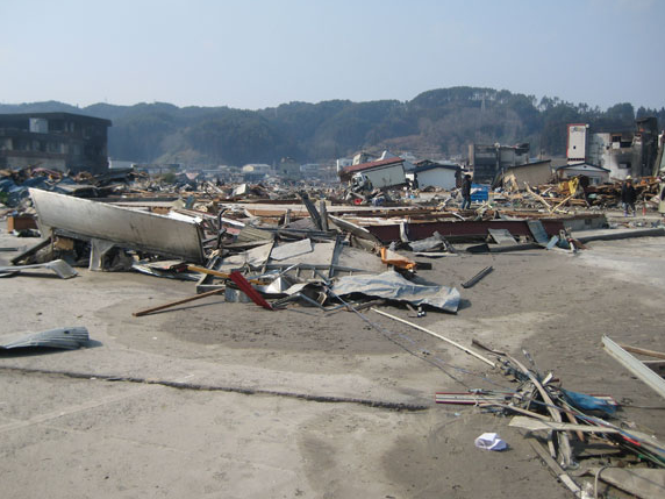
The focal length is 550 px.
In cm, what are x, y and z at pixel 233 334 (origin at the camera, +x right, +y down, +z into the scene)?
(-119, 102, 656)

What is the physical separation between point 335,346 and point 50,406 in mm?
2990

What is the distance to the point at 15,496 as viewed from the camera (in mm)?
3129

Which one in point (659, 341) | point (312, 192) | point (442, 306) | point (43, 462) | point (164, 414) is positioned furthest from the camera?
point (312, 192)

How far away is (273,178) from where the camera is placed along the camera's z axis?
72154 mm

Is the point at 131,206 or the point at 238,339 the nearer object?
the point at 238,339

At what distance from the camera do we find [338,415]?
432 centimetres

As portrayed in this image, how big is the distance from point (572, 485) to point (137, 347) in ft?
14.4

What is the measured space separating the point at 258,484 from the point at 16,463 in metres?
1.56

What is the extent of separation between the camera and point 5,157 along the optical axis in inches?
1797

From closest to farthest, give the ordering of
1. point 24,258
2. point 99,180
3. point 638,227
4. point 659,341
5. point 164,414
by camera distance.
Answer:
point 164,414 → point 659,341 → point 24,258 → point 638,227 → point 99,180

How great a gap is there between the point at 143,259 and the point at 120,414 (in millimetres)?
6817

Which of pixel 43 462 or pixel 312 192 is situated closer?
pixel 43 462

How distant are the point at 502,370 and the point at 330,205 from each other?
53.6 feet

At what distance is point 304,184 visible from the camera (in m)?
59.8

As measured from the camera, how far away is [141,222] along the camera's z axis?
972 cm

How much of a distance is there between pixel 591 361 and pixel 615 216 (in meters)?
17.5

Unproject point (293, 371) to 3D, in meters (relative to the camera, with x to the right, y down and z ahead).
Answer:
(-0.38, 1.19, 5.34)

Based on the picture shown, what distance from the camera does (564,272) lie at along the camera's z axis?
10570 mm

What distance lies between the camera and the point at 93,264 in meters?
10.1

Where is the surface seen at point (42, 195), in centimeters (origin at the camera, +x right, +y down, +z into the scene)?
(-566, -104, 1068)

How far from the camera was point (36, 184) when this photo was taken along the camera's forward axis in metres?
24.6

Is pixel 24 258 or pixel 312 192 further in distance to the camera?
pixel 312 192
